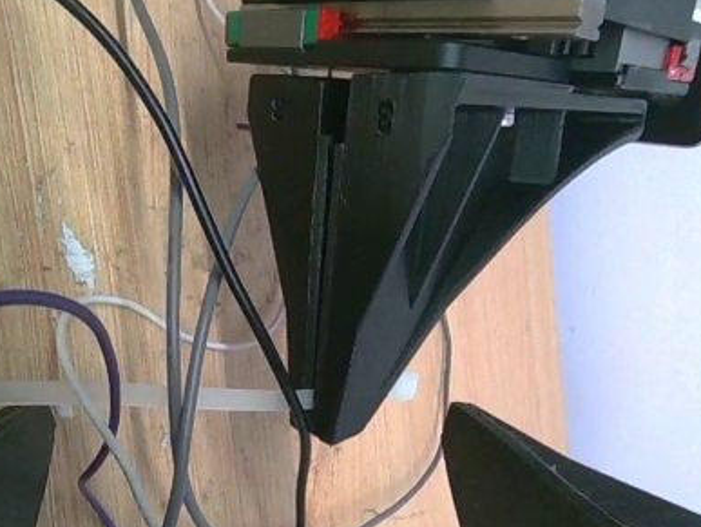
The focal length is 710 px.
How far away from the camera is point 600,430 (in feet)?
1.974

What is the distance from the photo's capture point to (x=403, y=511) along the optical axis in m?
0.303

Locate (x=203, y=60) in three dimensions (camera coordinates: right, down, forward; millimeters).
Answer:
(-44, -60, 213)

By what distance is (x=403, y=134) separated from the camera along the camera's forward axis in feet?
0.449

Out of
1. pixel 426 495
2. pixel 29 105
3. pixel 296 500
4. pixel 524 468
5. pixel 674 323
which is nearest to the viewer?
pixel 524 468

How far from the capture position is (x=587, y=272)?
594 millimetres

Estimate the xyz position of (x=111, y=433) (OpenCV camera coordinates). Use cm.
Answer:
(-5.8, 4.1, 16.4)

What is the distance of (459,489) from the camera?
0.144m

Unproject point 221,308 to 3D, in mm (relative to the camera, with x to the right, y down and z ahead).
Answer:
(-38, 14, 209)

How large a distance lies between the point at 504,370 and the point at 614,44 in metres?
0.304

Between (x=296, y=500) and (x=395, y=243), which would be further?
(x=296, y=500)

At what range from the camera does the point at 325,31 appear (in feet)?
0.484

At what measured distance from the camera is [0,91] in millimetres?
150

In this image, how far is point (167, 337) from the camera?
188 mm

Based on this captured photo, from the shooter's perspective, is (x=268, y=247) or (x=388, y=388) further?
(x=268, y=247)

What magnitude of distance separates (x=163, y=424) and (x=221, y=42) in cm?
11.7

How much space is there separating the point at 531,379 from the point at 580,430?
15.0cm

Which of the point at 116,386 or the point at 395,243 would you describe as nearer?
the point at 395,243

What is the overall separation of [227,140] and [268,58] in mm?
66

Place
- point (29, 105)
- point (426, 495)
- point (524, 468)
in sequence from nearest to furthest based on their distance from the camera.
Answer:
point (524, 468), point (29, 105), point (426, 495)

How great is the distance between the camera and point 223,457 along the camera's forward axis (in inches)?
8.00

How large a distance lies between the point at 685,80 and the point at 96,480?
0.177 m
